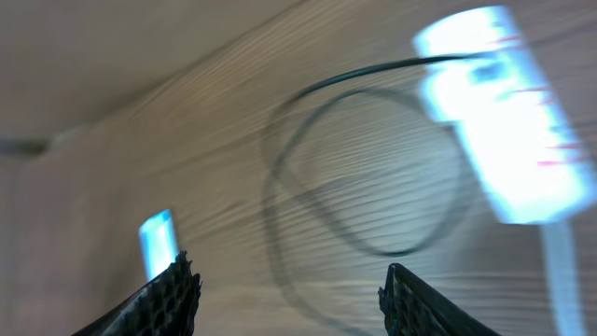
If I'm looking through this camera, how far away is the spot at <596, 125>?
Approximately 25.7 cm.
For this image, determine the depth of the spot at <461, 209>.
Approximately 30.4 cm.
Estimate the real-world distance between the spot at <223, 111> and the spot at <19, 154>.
Approximately 78.7 cm.
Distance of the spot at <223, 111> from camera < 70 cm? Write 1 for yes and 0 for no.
1
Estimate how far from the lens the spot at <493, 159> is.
Approximately 27.1 cm.
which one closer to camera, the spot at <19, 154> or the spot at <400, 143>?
The spot at <400, 143>.
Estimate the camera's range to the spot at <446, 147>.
Approximately 31.5 cm.
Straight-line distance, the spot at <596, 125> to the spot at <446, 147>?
Approximately 11.7 cm.
